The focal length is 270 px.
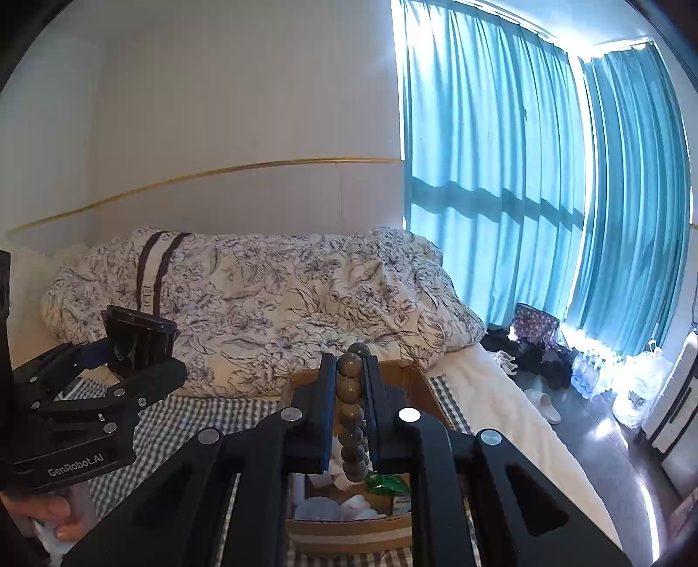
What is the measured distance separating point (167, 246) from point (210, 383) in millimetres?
601

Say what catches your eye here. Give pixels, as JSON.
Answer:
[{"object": "bead bracelet", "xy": [351, 412]}, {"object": "cardboard box", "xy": [349, 530]}]

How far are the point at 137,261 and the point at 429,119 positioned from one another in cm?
150.0

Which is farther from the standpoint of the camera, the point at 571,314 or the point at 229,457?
the point at 571,314

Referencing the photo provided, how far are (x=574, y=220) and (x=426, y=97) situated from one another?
4.533ft

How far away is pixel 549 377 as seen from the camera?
131.1cm

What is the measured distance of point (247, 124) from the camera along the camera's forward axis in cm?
106.8

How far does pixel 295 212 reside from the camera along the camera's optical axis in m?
1.242

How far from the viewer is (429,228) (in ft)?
4.639

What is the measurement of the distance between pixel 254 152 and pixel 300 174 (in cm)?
26.5

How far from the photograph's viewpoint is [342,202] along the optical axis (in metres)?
1.247

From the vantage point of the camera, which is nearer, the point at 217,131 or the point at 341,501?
the point at 341,501

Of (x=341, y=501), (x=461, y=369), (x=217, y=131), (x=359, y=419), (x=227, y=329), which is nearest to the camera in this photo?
(x=359, y=419)

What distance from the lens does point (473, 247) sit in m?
1.448

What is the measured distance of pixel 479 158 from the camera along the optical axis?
4.148 feet

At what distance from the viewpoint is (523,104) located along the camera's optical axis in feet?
3.659

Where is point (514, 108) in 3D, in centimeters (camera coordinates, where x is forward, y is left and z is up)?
(113.2, -102.7, 114.1)

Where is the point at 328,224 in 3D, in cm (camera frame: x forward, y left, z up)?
(127.9, 9.8, 33.3)
